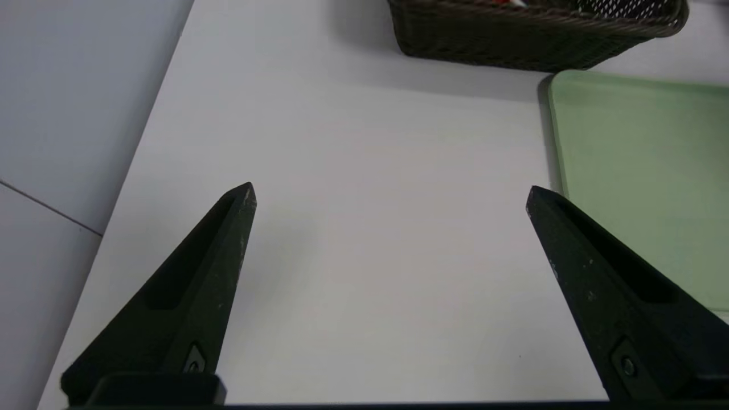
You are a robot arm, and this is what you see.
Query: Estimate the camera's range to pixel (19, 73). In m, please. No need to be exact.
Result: 0.24 meters
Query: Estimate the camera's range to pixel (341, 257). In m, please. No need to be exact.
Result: 0.33 meters
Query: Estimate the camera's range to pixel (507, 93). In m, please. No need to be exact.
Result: 0.41 meters
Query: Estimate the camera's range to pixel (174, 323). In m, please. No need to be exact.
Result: 0.07 meters
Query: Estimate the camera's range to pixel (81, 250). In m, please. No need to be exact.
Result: 0.31 meters
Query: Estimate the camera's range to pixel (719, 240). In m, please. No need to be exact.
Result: 0.35 meters
